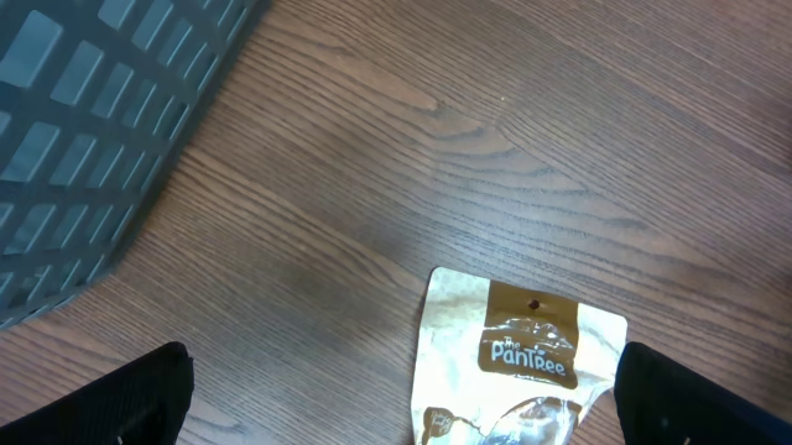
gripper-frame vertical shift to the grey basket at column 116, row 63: Up: 2.3in
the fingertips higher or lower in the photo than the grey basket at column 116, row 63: Lower
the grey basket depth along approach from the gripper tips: 4.5in
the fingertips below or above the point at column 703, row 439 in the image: Above
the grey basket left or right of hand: Left
